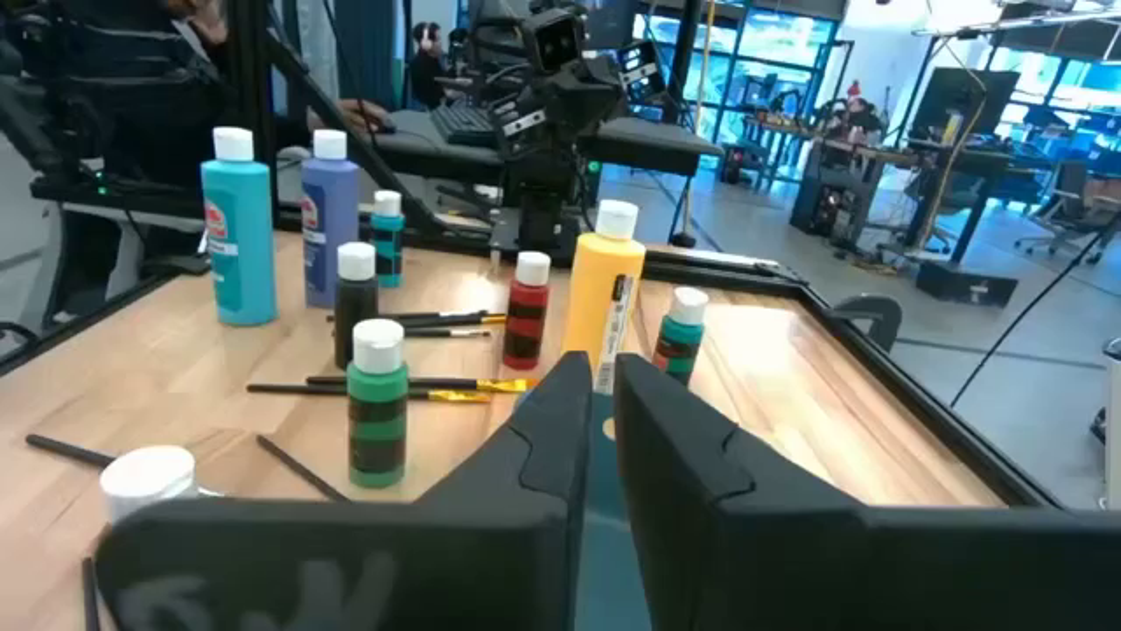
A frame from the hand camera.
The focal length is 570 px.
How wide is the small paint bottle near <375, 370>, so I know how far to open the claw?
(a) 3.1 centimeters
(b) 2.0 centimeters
a

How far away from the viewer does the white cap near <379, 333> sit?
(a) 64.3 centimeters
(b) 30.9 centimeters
b

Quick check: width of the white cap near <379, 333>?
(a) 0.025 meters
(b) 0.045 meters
a

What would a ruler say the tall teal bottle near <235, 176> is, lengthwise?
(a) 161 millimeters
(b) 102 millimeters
a

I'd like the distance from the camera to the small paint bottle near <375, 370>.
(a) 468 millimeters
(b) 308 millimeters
b

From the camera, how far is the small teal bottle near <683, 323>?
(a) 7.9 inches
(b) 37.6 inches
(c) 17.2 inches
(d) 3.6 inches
c

